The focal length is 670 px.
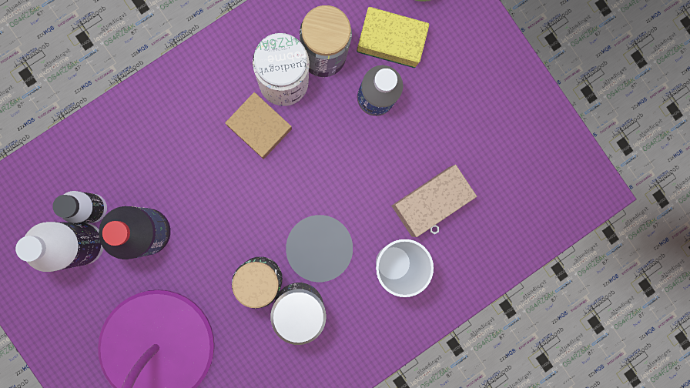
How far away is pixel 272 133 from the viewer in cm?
97.2

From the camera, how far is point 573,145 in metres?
1.034

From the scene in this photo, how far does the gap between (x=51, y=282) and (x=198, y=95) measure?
347mm

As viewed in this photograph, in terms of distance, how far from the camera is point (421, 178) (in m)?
1.017

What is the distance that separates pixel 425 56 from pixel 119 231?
1.700 ft

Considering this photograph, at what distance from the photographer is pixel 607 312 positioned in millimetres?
1969

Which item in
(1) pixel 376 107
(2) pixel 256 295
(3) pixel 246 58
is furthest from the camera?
(3) pixel 246 58

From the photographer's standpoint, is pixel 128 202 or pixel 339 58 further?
pixel 128 202

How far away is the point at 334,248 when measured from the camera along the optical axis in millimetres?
1000

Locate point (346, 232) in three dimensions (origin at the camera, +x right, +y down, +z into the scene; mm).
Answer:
(2, 58, 1002)

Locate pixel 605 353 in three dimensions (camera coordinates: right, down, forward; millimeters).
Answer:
(766, 470, 1963)

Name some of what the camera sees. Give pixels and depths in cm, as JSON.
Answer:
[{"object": "coaster", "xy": [319, 248], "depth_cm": 99.8}, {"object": "jar", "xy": [281, 68], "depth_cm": 86.7}, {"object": "box", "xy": [259, 125], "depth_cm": 97.1}, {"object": "can", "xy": [298, 314], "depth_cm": 88.7}]

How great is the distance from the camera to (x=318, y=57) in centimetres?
89.6

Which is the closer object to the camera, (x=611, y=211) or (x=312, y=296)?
(x=312, y=296)

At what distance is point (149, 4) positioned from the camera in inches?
75.77

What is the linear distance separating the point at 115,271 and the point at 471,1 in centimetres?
67.6

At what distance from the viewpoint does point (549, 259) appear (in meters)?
1.023

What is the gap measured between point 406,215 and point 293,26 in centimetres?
33.4
